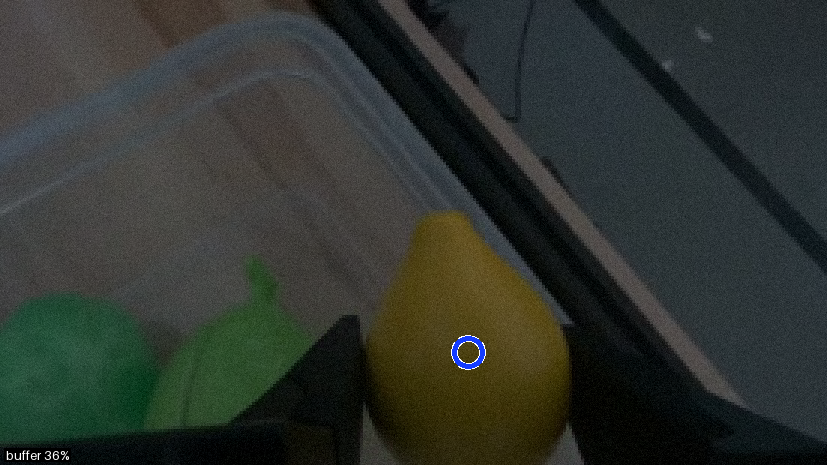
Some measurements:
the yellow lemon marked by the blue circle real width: 4.6 centimetres.
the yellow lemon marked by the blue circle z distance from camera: 8.5 centimetres.
